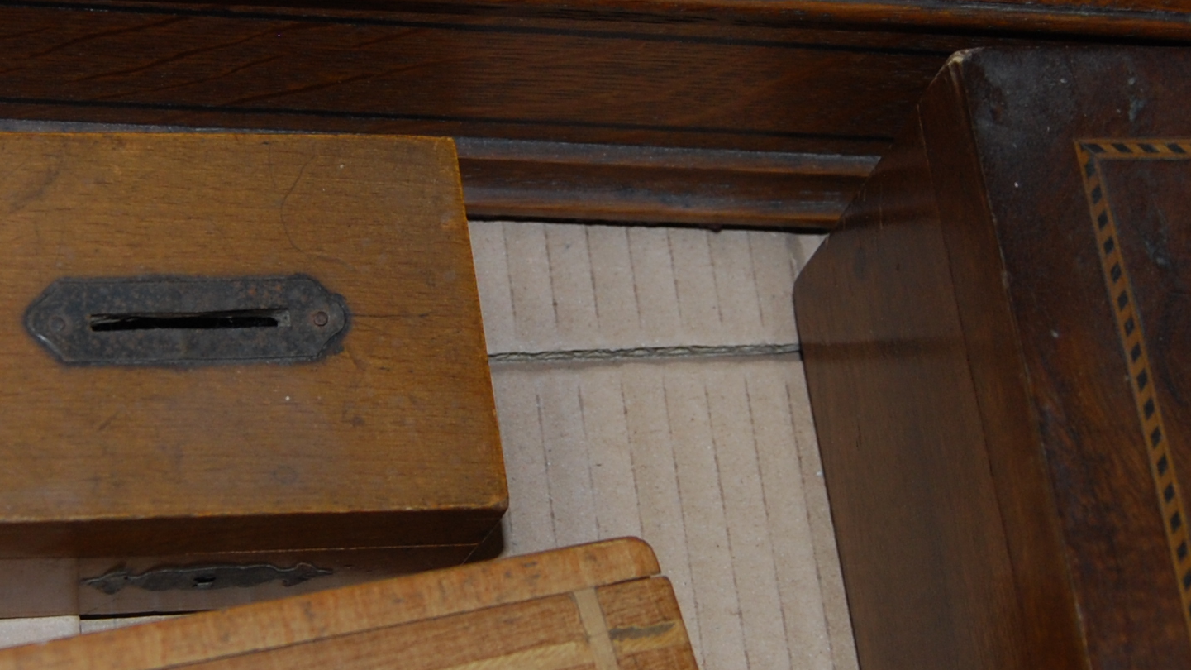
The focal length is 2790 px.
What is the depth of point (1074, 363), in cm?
39.3
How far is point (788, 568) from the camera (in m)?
0.460
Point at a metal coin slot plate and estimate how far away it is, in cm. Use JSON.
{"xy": [189, 322], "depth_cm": 40.6}
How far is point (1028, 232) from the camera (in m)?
0.400
